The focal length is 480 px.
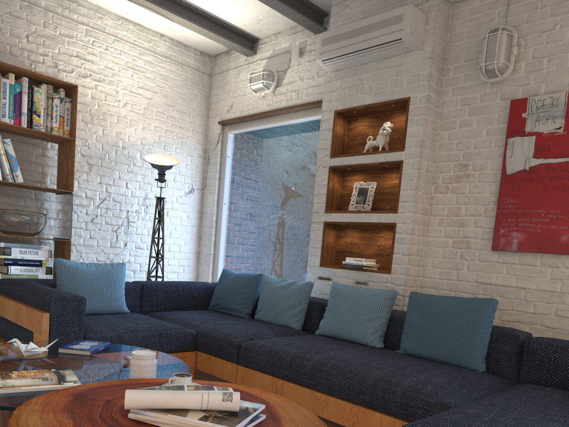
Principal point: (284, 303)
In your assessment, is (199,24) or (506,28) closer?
(506,28)

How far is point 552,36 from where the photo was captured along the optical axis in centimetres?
293

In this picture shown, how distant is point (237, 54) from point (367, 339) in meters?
3.51

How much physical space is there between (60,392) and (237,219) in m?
3.74

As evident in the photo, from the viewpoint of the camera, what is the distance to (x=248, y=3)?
408cm

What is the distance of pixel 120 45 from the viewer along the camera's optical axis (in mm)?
4539

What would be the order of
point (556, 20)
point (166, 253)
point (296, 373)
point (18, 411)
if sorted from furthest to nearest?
point (166, 253)
point (556, 20)
point (296, 373)
point (18, 411)

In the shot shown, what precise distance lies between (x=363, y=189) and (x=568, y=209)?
1.47 meters

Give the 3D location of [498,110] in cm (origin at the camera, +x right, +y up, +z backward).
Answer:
(139, 126, -316)

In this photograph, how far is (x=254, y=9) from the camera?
4.17 m

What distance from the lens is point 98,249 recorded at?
4.65m

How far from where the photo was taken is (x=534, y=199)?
9.77 ft

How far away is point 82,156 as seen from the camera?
443cm

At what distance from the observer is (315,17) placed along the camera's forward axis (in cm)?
410

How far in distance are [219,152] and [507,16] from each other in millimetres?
2999

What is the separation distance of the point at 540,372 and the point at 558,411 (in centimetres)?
62

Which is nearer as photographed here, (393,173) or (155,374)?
(155,374)

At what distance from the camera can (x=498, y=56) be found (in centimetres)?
300

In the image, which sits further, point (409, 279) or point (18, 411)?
point (409, 279)

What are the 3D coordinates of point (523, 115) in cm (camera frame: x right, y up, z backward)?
(149, 117, -302)

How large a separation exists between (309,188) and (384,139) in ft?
3.21

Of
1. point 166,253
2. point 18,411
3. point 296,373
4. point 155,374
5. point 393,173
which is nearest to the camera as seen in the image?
point 18,411

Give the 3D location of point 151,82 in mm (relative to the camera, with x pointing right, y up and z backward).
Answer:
(-1316, 2202, -4812)
